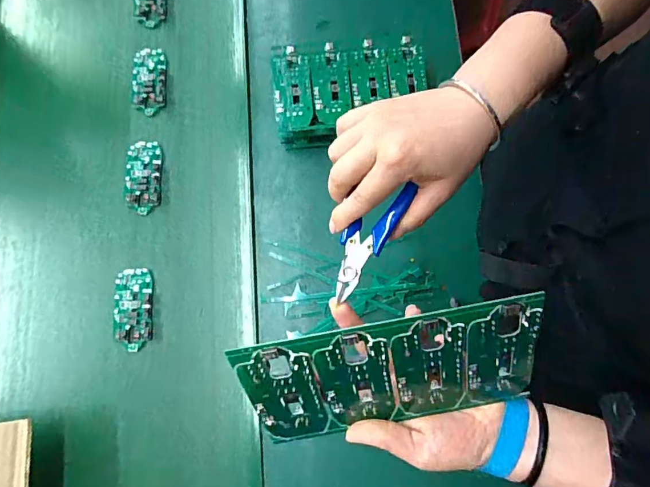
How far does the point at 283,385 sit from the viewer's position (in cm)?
29.0

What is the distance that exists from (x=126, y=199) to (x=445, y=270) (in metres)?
0.422

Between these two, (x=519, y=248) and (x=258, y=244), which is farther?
(x=258, y=244)

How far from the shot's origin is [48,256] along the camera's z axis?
592 millimetres

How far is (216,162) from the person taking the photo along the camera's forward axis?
605 mm

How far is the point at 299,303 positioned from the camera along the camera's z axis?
0.548 metres

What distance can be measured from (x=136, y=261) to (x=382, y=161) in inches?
16.17

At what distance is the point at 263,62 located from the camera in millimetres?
609

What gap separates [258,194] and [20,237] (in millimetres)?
310

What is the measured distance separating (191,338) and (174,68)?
1.227ft

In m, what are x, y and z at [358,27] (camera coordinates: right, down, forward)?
(0.081, -0.519, 1.044)

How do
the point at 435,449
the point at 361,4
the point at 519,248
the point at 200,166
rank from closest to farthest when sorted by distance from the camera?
1. the point at 435,449
2. the point at 519,248
3. the point at 200,166
4. the point at 361,4

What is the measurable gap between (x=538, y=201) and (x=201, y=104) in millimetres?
468

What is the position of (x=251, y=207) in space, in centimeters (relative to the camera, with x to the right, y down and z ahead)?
(-9.4, -4.8, 58.4)

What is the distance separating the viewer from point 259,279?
0.560 metres

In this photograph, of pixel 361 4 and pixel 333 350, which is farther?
pixel 361 4

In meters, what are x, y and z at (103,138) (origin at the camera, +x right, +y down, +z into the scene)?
(-0.300, -0.143, 0.626)

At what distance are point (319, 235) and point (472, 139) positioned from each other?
0.995 ft

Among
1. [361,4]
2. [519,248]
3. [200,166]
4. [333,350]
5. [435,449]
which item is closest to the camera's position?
[333,350]

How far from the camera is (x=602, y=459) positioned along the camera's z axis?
0.294 metres

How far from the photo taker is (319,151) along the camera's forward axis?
1.920 feet

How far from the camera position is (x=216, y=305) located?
567 millimetres

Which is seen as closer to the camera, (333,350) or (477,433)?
(333,350)
